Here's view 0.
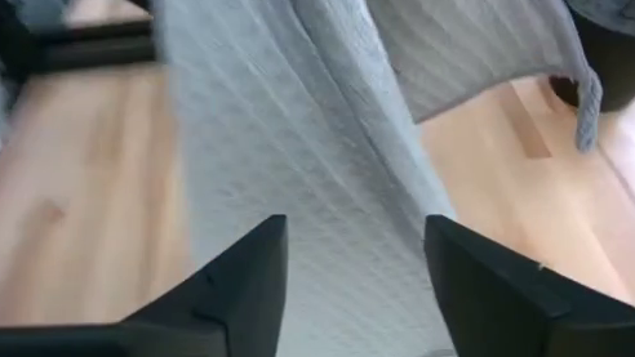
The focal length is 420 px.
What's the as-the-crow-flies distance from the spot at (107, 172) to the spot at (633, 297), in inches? 17.7 inches
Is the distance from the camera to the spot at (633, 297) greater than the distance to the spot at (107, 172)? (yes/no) no
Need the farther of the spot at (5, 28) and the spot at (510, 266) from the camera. the spot at (5, 28)
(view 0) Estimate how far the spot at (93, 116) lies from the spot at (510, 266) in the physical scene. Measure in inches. 18.7 inches
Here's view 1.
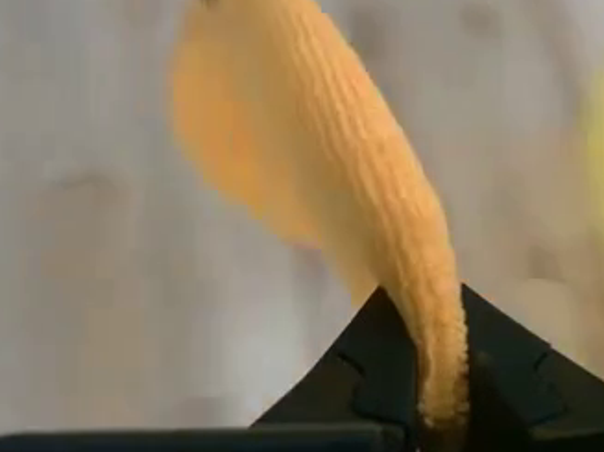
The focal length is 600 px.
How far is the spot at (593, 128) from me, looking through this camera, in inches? 12.3 inches
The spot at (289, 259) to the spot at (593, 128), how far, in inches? 7.1 inches
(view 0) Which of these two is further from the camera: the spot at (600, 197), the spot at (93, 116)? the spot at (93, 116)
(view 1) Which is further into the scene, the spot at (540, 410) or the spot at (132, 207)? the spot at (132, 207)
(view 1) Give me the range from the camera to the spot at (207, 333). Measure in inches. 12.4 inches
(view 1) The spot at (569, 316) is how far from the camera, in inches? 11.5 inches
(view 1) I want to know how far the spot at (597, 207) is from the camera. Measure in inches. 11.9 inches
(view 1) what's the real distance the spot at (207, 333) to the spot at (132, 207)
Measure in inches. 3.1 inches
